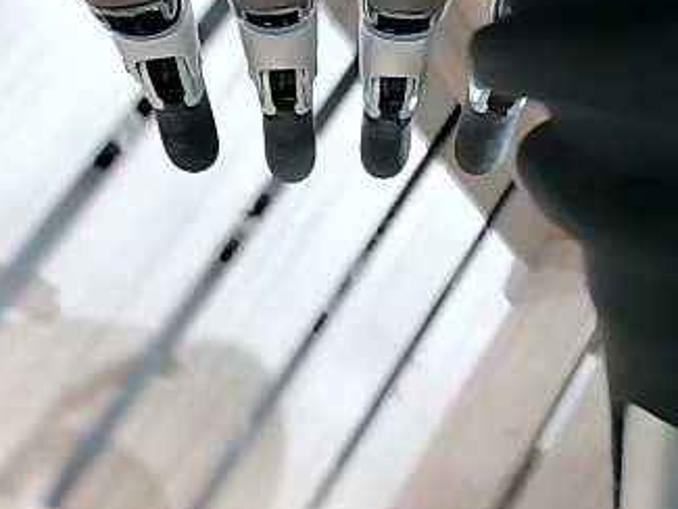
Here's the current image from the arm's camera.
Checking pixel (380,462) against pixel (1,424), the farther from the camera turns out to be pixel (380,462).
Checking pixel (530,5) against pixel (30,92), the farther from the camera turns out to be pixel (30,92).
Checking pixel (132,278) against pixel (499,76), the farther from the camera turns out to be pixel (132,278).
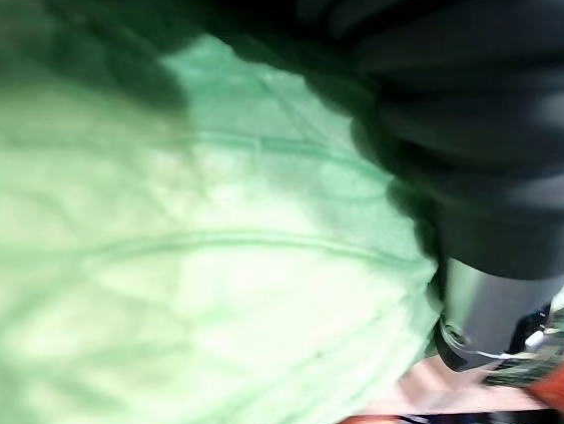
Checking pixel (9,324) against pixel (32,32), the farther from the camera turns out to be pixel (32,32).
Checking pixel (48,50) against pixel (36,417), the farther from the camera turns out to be pixel (48,50).
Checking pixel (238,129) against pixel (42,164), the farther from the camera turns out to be pixel (238,129).
